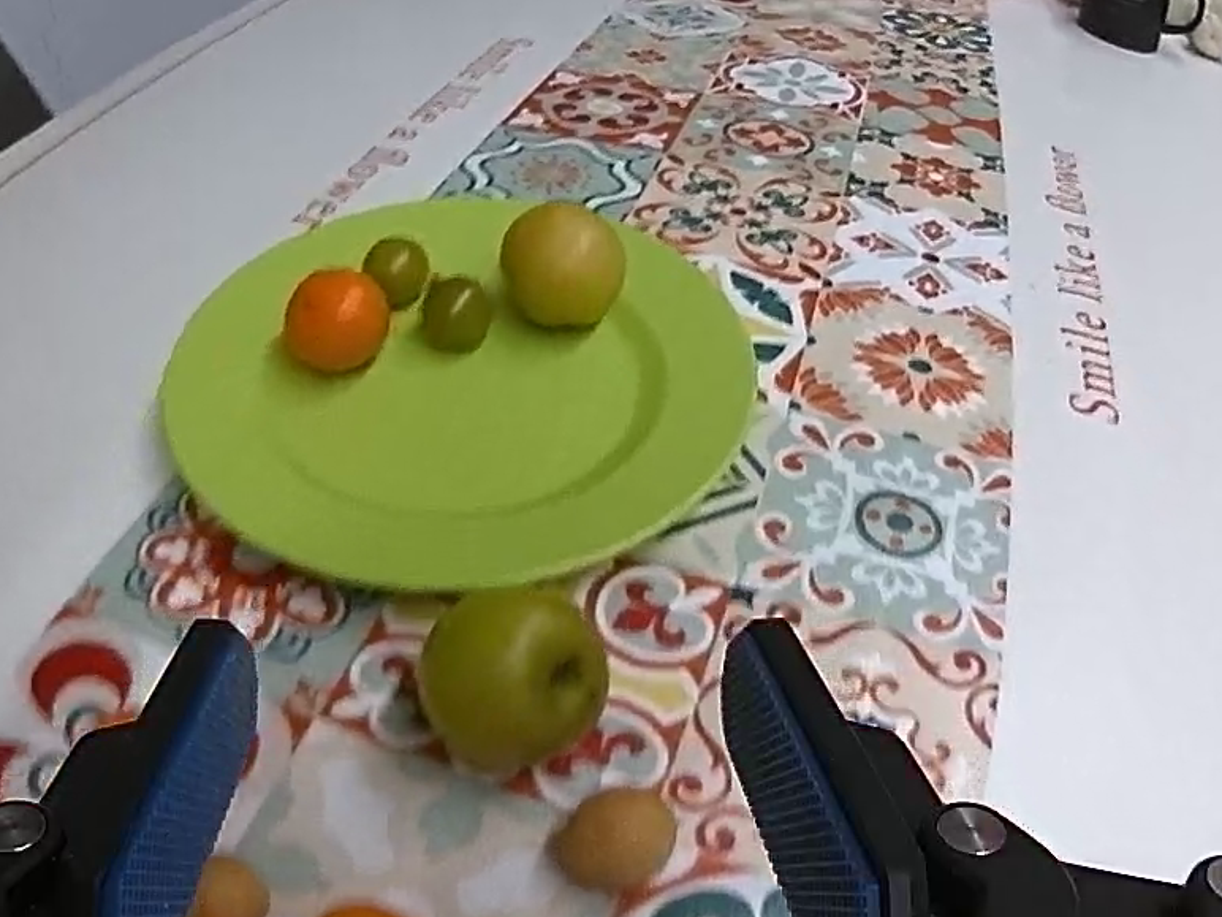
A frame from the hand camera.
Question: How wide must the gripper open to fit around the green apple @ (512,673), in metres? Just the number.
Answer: 0.048

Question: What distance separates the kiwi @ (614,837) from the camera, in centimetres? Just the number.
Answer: 21.4

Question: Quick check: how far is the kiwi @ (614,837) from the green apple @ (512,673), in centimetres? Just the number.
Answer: 4.8

